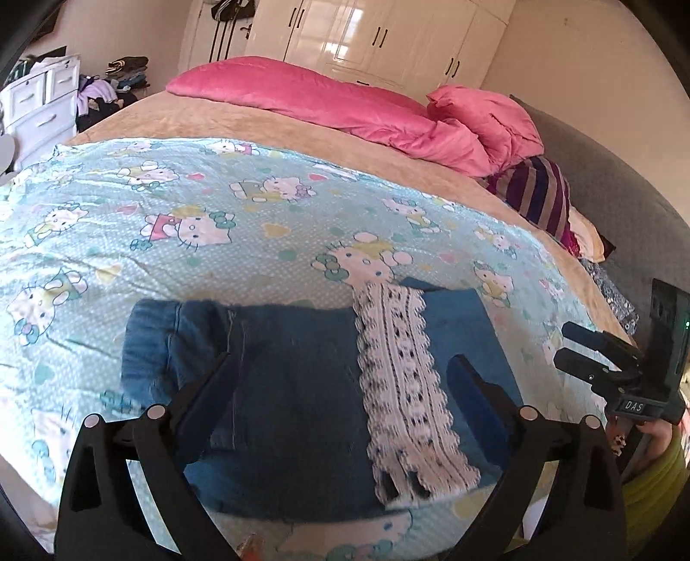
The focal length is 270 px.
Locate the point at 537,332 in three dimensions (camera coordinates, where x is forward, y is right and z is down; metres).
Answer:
(0.337, 0.313, 0.077)

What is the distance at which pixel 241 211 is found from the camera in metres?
0.32

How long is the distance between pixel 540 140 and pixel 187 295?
1.45 metres

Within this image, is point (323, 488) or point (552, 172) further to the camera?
point (552, 172)

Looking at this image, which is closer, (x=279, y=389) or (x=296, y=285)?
(x=279, y=389)

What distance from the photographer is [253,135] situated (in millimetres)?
541

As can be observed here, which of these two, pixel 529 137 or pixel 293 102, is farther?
pixel 529 137

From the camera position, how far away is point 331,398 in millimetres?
184

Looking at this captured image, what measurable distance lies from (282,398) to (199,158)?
44.6 centimetres

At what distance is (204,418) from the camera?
0.07 metres

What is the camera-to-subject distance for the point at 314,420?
16.7cm

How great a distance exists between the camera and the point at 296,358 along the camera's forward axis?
0.20m

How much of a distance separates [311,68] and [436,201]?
2286mm

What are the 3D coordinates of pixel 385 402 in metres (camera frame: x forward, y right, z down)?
(0.185, 0.032, 0.090)

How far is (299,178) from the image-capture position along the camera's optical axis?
0.43 meters

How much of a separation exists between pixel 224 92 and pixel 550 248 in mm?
1292

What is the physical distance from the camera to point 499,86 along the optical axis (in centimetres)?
171.0
